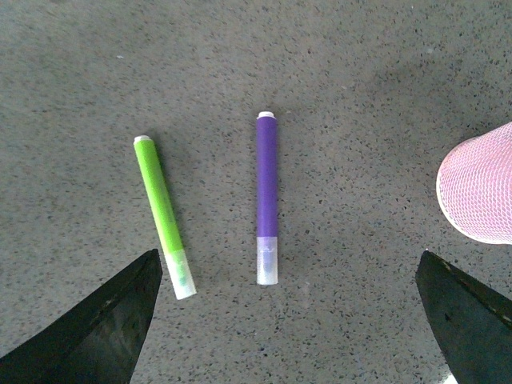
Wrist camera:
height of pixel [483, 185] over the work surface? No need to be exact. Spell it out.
Fifty-three millimetres

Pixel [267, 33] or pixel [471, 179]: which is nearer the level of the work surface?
Pixel [267, 33]

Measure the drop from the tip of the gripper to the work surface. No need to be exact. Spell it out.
One hundred forty-six millimetres

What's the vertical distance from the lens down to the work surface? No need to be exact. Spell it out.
Two hundred fifty millimetres

